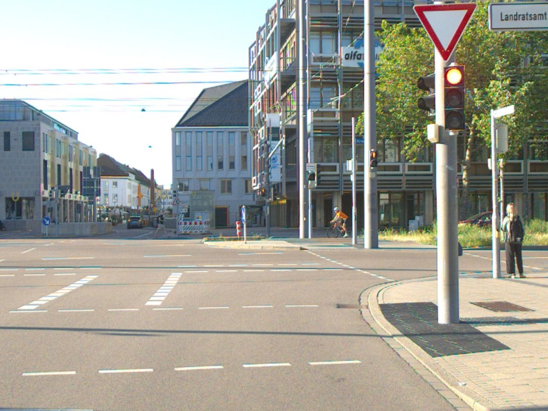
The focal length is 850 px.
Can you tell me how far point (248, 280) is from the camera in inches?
714

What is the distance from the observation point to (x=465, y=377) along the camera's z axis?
306 inches

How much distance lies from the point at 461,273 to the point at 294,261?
17.9ft

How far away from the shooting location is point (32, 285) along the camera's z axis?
1711 cm

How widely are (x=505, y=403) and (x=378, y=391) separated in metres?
1.10

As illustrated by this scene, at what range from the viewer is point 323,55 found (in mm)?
65622

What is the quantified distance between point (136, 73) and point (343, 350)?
86.4 feet

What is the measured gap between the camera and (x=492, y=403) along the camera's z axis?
6682mm

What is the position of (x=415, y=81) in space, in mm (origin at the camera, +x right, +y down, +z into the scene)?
(9819, -8213, 58923)

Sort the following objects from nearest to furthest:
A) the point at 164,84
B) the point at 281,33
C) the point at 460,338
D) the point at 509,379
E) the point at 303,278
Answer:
the point at 509,379
the point at 460,338
the point at 303,278
the point at 164,84
the point at 281,33

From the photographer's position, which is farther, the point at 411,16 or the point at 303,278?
the point at 303,278

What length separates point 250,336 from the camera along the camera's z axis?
10080 mm

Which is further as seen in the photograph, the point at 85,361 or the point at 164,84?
the point at 164,84

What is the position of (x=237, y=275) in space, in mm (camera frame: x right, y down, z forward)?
(-840, 1529, 19508)

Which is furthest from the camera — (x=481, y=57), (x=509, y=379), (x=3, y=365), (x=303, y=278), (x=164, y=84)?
(x=481, y=57)

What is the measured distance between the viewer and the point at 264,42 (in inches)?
3037

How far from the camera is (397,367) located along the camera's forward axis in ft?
27.0

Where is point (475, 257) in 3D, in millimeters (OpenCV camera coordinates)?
(6028, 1481, 25428)

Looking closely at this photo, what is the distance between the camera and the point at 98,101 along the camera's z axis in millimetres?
33506

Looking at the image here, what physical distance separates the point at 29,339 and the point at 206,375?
291cm

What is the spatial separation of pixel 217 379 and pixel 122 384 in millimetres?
861

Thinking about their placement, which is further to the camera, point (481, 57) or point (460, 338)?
point (481, 57)

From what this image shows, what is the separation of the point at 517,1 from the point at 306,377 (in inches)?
240
